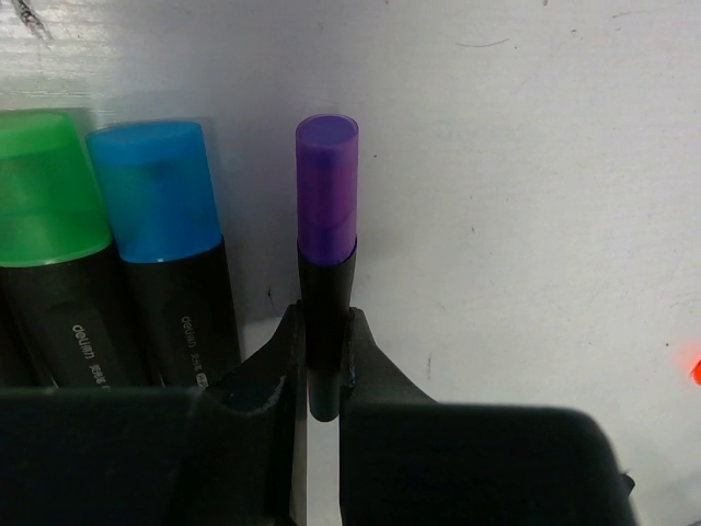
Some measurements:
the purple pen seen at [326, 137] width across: 1.6 cm
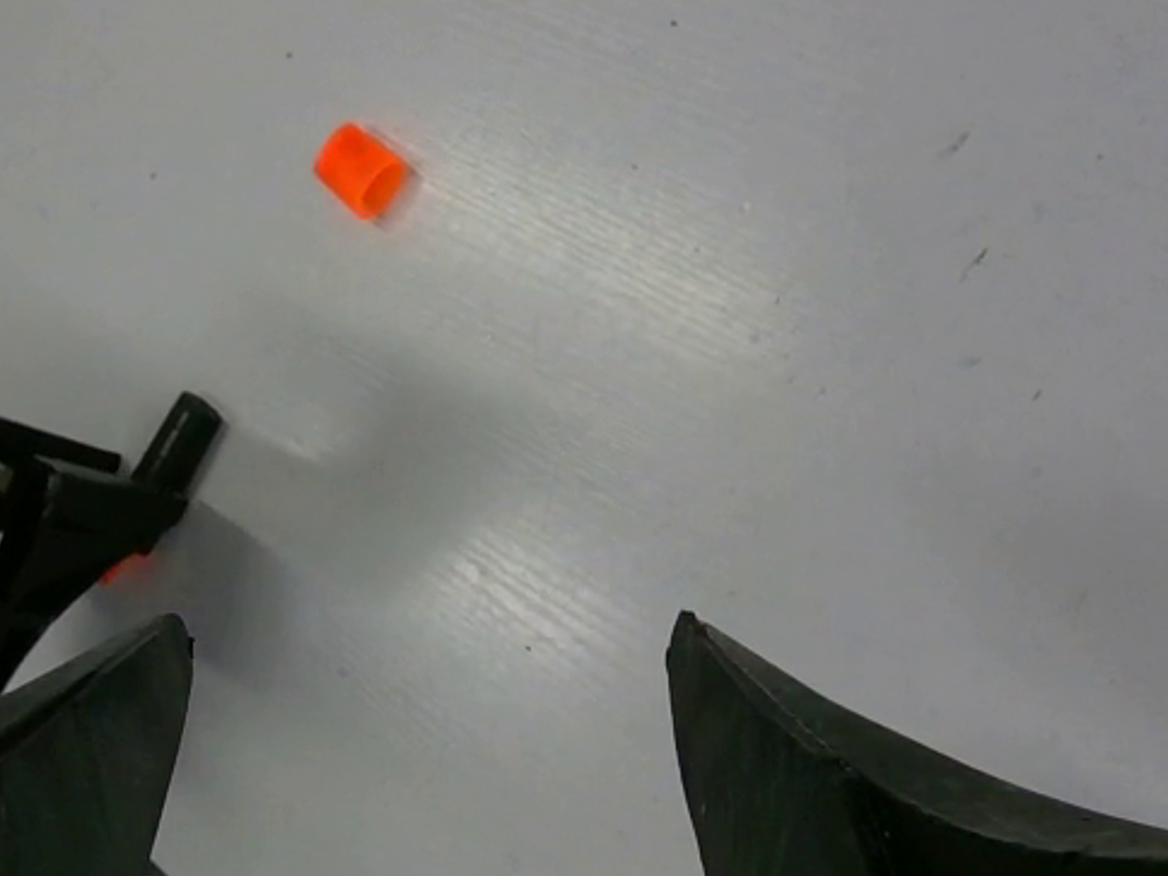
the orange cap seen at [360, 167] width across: 3.5 cm
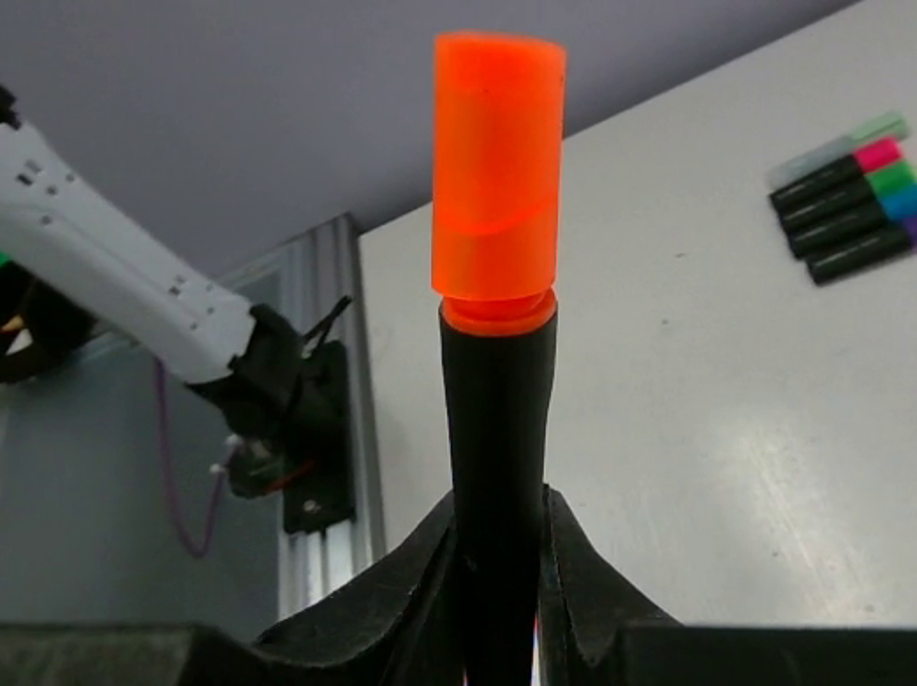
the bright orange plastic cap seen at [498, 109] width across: 1.6 cm
